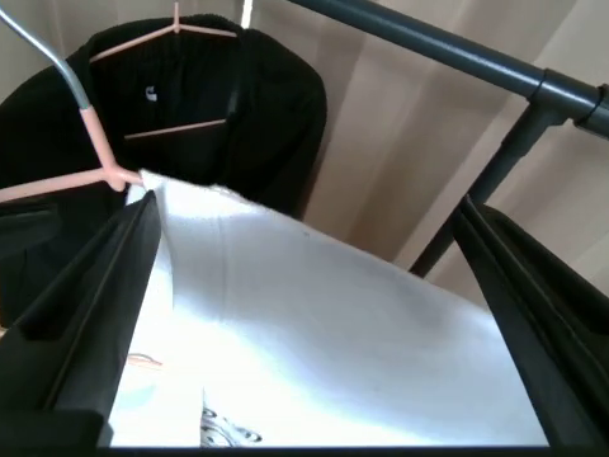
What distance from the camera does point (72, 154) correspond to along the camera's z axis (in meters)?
0.460

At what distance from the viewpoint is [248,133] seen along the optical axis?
543 mm

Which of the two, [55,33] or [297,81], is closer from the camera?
[297,81]

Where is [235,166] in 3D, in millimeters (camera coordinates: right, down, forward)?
(-95, -85, 562)

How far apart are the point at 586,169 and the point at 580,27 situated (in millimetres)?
210

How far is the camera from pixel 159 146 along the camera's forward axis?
520mm

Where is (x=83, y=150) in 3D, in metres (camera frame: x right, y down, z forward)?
(-0.256, -0.090, 0.458)

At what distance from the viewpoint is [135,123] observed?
0.496 meters

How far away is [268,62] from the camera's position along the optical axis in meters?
0.512

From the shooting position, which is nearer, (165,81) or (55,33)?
(165,81)

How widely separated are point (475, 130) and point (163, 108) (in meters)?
0.435

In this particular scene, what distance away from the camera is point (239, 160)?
0.556 metres

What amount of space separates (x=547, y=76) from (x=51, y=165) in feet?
1.622

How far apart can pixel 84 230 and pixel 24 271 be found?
0.312 feet

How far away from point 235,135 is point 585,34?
1.422 feet

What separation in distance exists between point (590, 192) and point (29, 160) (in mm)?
755

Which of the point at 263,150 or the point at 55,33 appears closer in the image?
the point at 263,150

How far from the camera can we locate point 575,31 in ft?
1.627

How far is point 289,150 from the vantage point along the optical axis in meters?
0.586

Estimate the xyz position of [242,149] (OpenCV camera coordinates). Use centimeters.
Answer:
(-8.3, -10.7, 55.0)

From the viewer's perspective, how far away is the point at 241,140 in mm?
544
